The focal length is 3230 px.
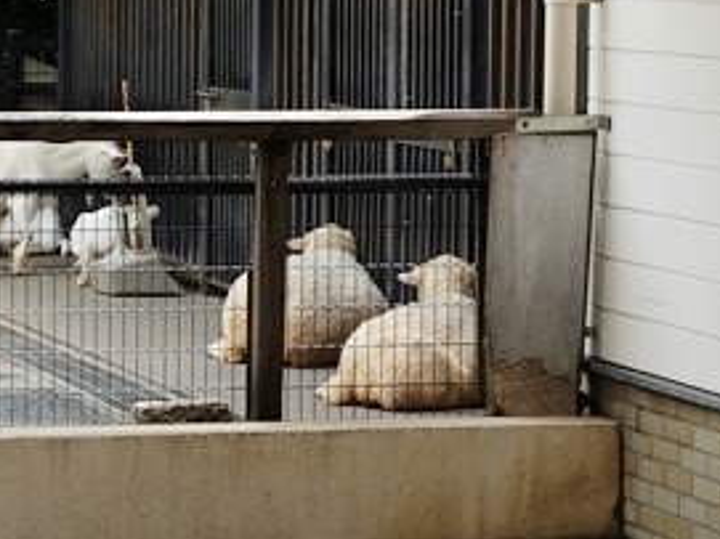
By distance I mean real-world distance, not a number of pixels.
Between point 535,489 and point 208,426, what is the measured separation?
47.6 inches

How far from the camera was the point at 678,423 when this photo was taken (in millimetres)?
11239

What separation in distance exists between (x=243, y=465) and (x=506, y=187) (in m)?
1.40

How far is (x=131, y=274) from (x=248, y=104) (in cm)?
359

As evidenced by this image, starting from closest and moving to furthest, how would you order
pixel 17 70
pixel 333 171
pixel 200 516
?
pixel 200 516, pixel 333 171, pixel 17 70

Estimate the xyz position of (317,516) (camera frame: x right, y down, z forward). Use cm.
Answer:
(-15, 87, 1138)

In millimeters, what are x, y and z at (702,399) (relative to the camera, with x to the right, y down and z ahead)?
(1169, 444, 10991)

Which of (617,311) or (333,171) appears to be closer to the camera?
(617,311)

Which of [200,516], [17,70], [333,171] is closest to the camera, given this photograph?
[200,516]

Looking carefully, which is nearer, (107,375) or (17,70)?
(107,375)

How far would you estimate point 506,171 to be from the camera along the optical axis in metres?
11.6

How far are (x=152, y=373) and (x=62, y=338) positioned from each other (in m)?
0.68

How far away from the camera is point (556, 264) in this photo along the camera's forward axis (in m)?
11.6

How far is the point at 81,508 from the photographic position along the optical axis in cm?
1120

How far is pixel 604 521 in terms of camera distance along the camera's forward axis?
1170 cm

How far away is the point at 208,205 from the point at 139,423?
12.8 feet

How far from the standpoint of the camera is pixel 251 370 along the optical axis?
11551 mm

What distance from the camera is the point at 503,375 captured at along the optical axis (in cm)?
1168

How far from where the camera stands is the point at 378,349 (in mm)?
11965

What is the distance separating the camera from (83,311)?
13525 millimetres

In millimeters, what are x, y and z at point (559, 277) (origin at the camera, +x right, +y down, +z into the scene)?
(721, 29, 11664)

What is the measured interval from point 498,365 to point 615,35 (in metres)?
1.26

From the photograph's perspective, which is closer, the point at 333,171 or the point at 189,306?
the point at 189,306
